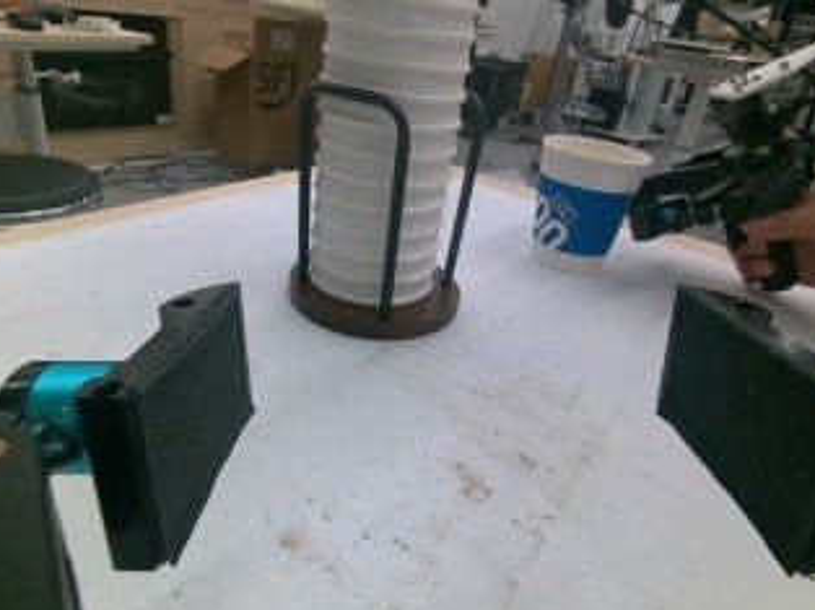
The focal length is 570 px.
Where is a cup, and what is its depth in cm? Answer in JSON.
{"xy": [593, 170], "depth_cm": 39.2}
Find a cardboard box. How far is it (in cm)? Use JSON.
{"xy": [266, 61], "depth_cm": 237.6}
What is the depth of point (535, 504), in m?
0.225
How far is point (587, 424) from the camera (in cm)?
27.5
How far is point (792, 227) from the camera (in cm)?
37.9
